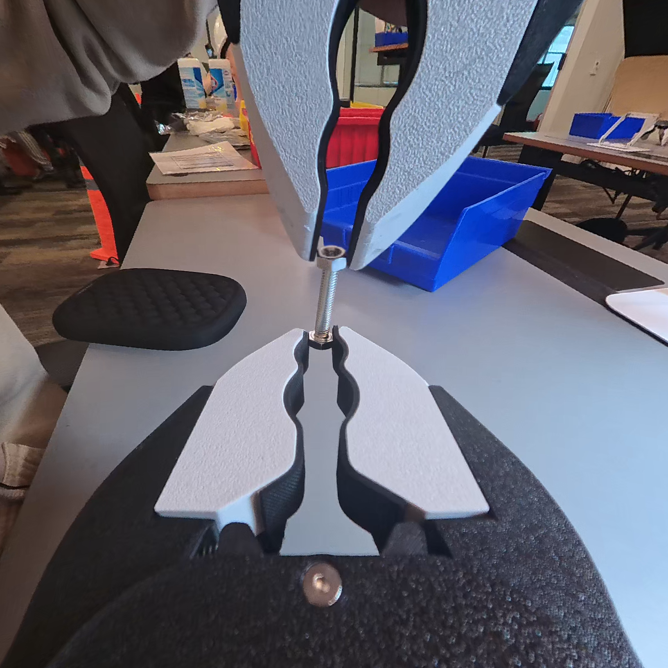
Query: Depth estimate for the steel bolt at x=325, y=296, please. Use cm.
Result: 11.9 cm.
Query: Between the dimpled black armrest at x=150, y=313 and the grey table at x=482, y=407, which is nearer the lens?
Result: The grey table.
Query: Find the distance between the blue bin at x=461, y=220 and the camera. Use cm.
Result: 34.6 cm.
Query: Need depth of the point at x=258, y=192 from the camera. Use cm.
Result: 73.6 cm.
Query: From the camera's point of view, which is nearer: the small nut at x=321, y=336 or the point at x=256, y=126?
Result: The point at x=256, y=126.
